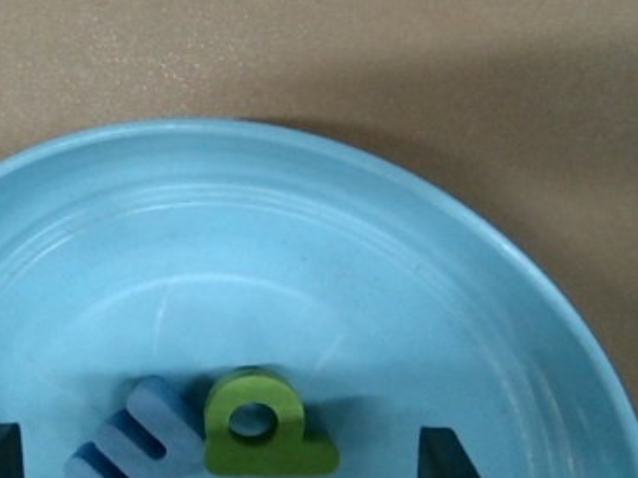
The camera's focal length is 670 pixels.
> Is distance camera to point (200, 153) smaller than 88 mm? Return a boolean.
false
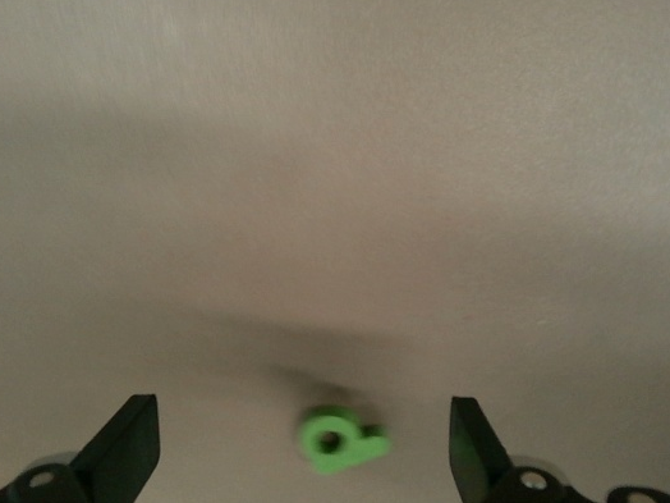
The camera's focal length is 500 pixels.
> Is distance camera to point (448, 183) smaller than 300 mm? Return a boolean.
true
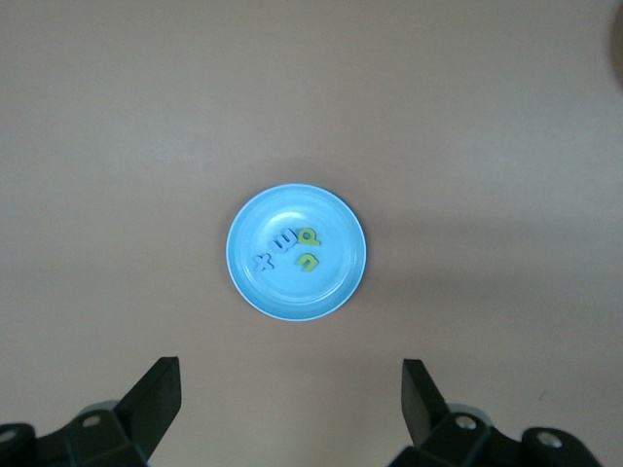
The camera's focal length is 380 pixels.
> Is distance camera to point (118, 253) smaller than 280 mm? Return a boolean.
false
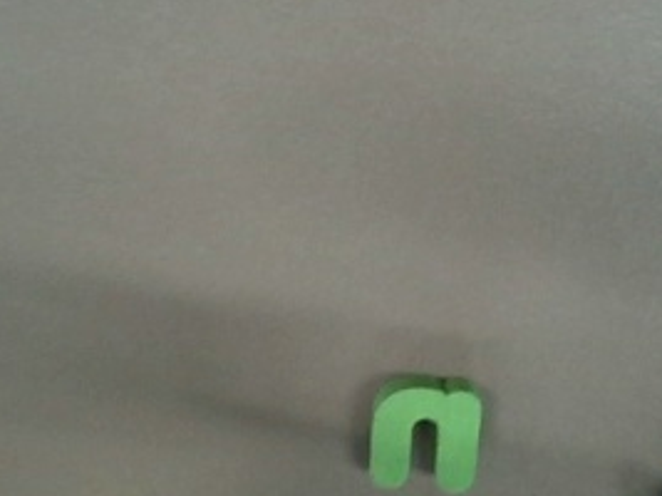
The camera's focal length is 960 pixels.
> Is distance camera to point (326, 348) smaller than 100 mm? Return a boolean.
false
